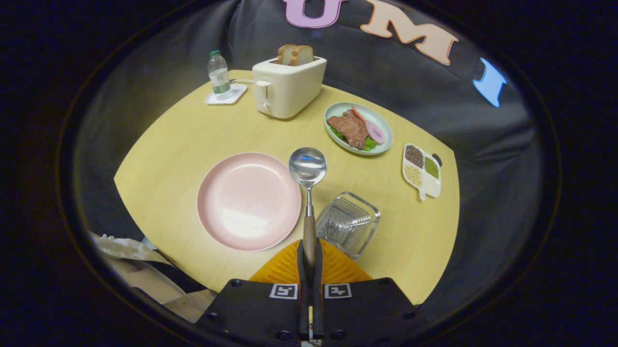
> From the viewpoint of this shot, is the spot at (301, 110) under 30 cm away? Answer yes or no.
no
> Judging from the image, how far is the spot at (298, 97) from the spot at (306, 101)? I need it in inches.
2.5
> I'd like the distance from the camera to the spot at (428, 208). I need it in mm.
330
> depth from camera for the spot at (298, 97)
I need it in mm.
349
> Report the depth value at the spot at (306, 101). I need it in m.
0.407
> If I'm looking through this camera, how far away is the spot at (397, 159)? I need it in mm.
388
